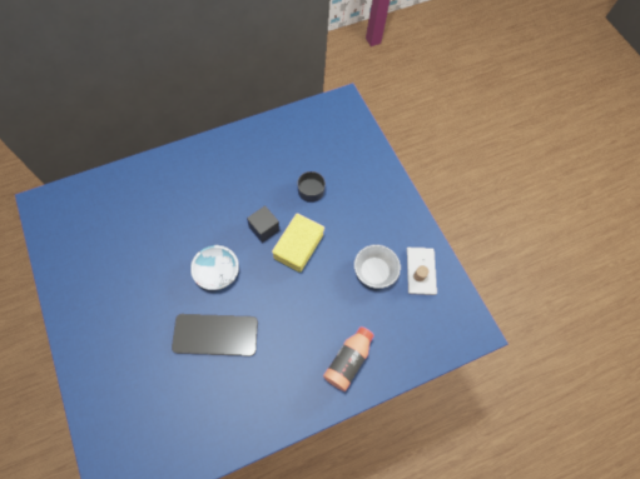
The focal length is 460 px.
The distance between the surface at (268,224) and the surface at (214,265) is 13.3 cm.
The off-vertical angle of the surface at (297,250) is 90 deg.
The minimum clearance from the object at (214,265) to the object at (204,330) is 4.7 cm.
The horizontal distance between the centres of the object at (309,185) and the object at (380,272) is 22.0 cm.
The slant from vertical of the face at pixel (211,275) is 89 deg.
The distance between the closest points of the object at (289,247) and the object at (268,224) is 1.9 cm.
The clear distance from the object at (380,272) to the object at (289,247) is 8.3 cm.
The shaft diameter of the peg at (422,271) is 2.4 cm.
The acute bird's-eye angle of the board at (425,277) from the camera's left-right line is 88 deg.
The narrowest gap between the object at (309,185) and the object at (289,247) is 5.0 cm.
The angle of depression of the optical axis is 65 deg.
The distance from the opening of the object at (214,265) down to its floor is 2.1 cm.
